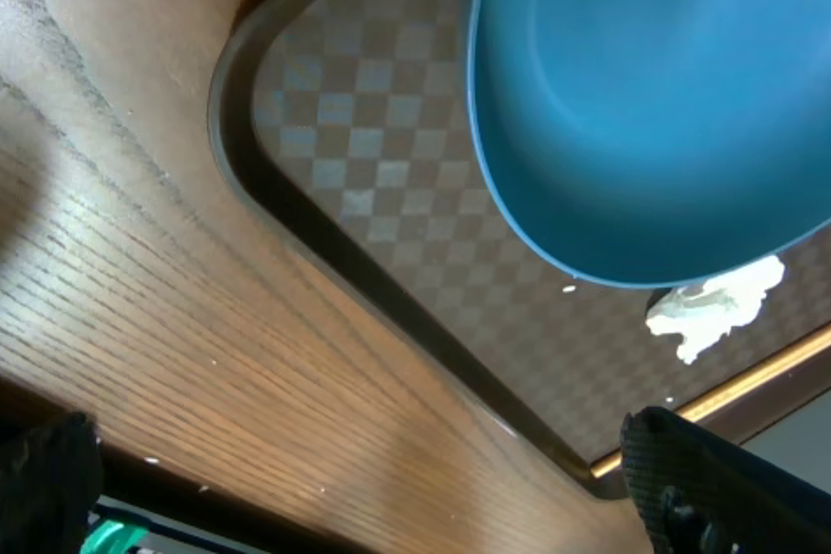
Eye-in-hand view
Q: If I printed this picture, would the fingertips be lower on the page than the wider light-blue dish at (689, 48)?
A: Yes.
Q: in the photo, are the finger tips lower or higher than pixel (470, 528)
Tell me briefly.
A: The finger tips are higher in the photo.
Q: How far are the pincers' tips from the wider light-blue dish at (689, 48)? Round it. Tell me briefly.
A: 8 inches in a straight line.
